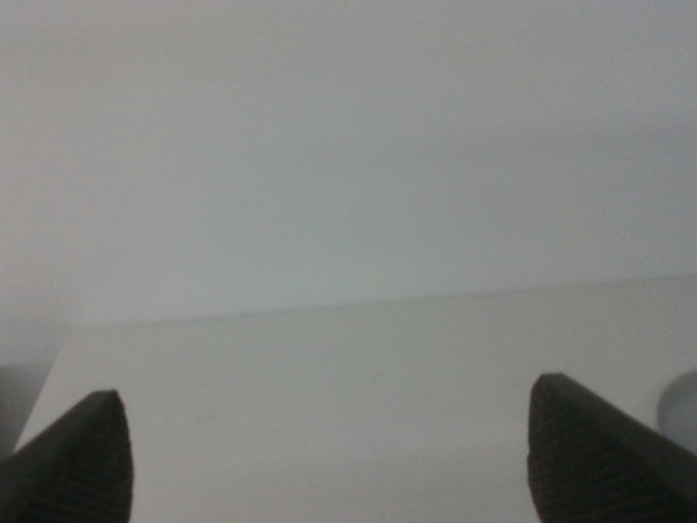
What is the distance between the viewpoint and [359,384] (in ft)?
1.895

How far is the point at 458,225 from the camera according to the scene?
65.4 cm

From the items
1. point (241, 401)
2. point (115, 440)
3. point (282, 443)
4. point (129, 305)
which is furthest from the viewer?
point (129, 305)

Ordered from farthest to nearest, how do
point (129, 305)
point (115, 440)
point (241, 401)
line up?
point (129, 305)
point (241, 401)
point (115, 440)

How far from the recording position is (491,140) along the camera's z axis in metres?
0.618

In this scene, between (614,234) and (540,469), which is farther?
(614,234)

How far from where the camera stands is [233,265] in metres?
0.649

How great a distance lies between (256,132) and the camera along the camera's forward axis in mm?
592

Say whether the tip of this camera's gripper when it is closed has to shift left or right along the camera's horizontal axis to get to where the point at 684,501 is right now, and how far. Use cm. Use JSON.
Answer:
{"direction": "right", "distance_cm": 4.1}

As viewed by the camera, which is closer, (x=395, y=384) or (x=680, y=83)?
(x=395, y=384)

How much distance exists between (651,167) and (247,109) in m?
0.387

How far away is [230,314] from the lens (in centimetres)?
67.4

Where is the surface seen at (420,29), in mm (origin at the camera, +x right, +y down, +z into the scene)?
(61, -198, 569)

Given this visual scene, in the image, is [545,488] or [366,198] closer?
[545,488]

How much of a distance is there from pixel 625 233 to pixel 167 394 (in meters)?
0.471

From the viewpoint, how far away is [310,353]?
62.2cm

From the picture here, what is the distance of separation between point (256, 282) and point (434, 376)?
0.202 metres

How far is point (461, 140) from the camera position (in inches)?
24.21

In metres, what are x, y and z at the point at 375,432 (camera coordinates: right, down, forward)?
(0.021, 0.135, 0.524)

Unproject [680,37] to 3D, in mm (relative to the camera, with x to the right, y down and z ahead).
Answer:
(290, -197, 596)

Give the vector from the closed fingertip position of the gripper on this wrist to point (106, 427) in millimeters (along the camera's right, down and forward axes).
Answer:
(-36, -4, -15)

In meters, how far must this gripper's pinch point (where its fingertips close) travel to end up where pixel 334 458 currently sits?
0.398

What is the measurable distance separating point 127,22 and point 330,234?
0.261 metres

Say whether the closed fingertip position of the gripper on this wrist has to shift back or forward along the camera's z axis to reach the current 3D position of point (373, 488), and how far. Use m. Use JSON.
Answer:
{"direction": "forward", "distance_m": 0.353}

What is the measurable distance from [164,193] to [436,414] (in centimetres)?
31.5

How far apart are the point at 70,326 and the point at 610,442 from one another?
0.652 metres

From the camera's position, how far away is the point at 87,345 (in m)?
0.646
